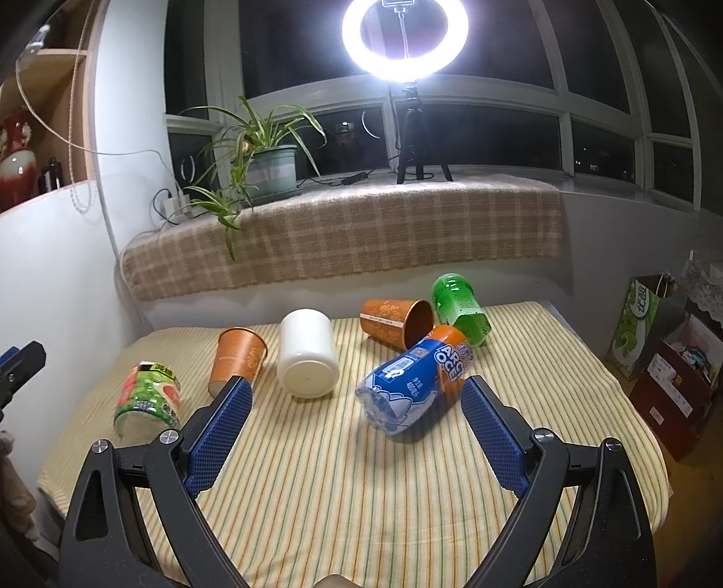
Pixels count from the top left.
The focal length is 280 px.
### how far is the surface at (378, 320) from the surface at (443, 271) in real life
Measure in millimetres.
Roughly 176 millimetres in a straight line.

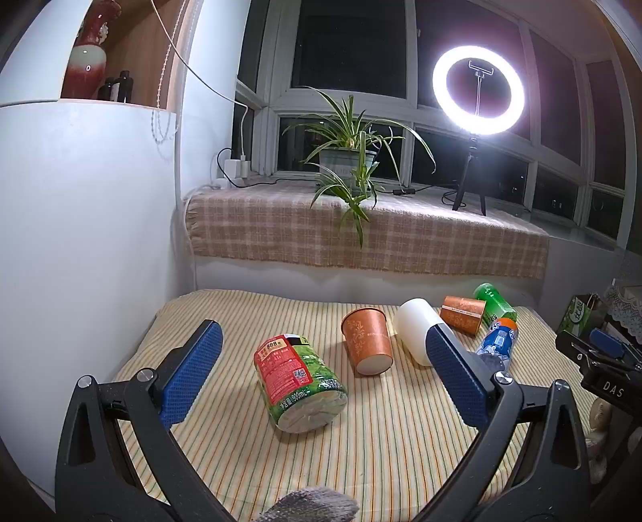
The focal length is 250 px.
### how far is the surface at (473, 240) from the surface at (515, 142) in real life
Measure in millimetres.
Roughly 1178 millimetres in a straight line.

